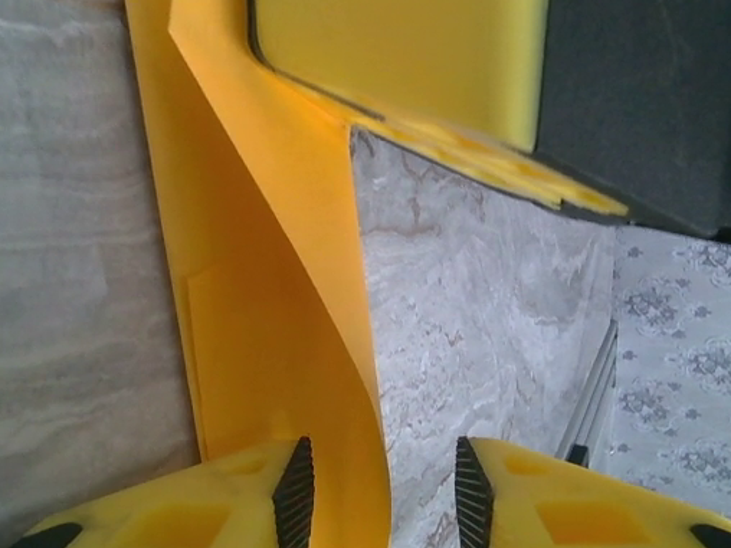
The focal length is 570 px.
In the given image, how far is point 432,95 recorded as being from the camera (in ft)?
0.22

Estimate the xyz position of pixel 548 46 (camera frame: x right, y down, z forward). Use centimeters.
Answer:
(2.1, -2.6, 6.3)

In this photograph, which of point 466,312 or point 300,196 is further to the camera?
point 466,312

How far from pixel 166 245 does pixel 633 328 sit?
0.60 meters

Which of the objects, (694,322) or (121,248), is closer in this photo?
(121,248)

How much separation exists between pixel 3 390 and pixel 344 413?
58mm

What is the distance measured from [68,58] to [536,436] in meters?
0.29

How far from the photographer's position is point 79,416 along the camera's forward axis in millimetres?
73

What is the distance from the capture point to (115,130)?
0.07 m

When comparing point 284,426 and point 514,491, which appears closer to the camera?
point 514,491

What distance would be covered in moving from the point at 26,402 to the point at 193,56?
0.05m

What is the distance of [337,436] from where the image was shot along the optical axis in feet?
0.35

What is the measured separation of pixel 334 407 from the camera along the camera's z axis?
0.11 metres

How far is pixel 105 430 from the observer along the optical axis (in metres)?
0.08

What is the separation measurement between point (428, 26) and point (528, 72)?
0.01 meters

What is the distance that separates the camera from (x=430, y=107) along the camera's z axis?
6.8cm

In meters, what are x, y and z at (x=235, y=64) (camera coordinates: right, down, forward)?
(-0.018, -0.029, 0.078)

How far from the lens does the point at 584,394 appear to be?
44.2 centimetres

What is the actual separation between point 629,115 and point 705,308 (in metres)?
0.57

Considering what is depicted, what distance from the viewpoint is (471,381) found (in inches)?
8.02

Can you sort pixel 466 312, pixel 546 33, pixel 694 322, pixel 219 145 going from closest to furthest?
pixel 546 33 < pixel 219 145 < pixel 466 312 < pixel 694 322

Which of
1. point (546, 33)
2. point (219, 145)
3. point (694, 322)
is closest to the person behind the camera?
point (546, 33)

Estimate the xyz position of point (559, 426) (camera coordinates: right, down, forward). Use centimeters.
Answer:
(12.4, 9.8, 36.2)
